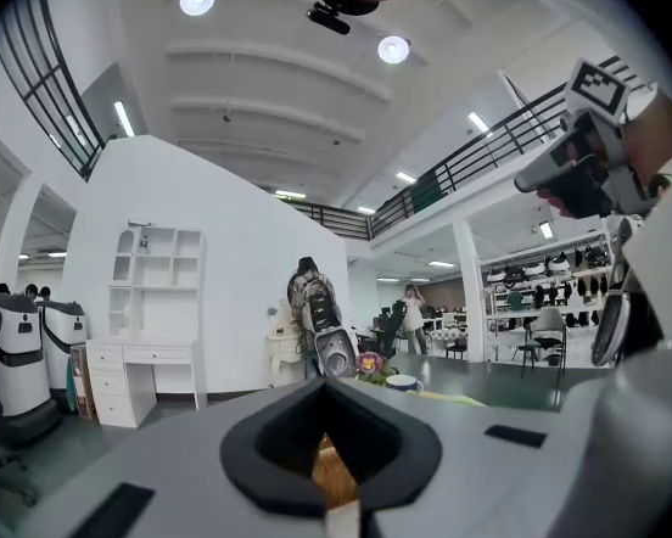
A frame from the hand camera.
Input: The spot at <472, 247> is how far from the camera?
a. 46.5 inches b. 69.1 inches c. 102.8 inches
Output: c
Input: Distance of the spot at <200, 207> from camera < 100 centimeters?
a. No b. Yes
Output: a
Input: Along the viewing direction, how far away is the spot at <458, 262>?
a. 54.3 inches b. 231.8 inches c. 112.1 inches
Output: b
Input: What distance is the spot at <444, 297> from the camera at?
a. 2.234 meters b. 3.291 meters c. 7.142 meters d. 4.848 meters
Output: c
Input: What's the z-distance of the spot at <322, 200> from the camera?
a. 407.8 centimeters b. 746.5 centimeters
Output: b
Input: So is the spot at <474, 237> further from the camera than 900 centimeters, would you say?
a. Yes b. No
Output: b
